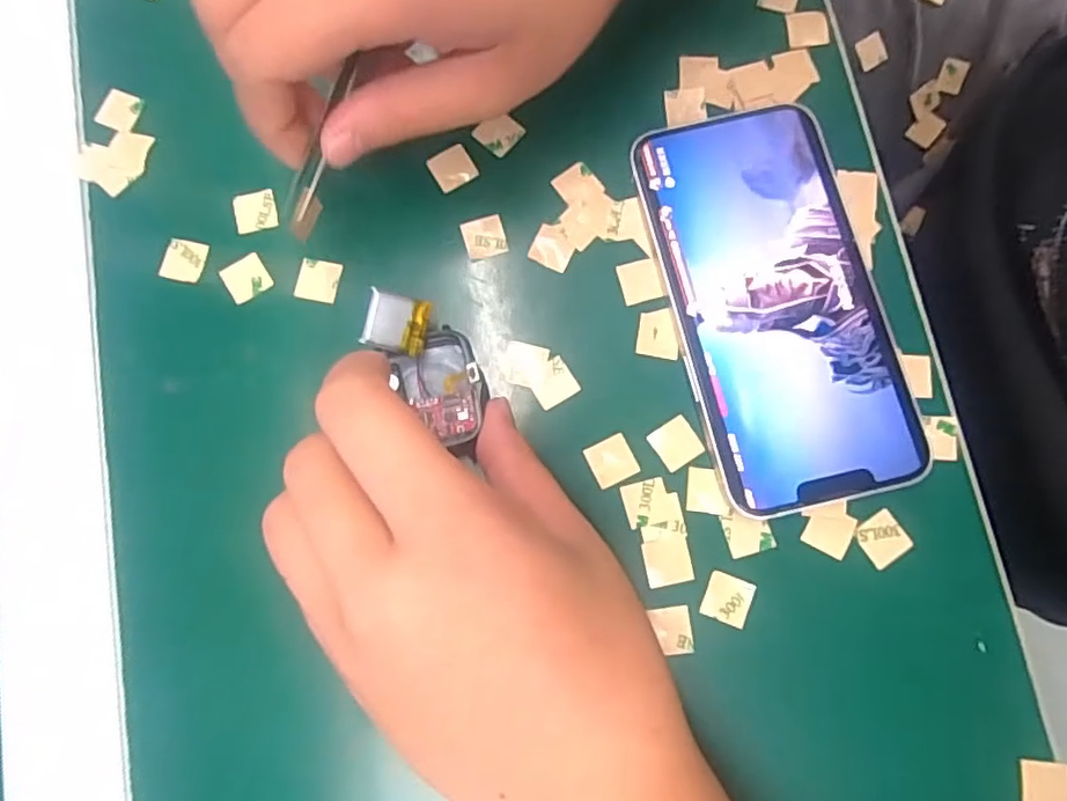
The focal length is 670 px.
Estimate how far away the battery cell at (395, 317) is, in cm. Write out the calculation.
Edges: (365, 316), (428, 332)
Actual size parallel to the image plane ~ 2.2 cm
Size in the image = sqrt((428 - 365)**2 + (332 - 316)**2) = 65 px
Depth = focal length * actual size / size in the image = 670 * 2.2 / 65 = 22.7 cm
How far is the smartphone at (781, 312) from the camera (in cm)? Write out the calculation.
Edges: (712, 120), (838, 500)
Actual size parallel to the image plane ~ 14.3 cm
Size in the image = sqrt((838 - 712)**2 + (500 - 120)**2) = 400 px
Depth = focal length * actual size / size in the image = 670 * 14.3 / 400 = 24.0 cm
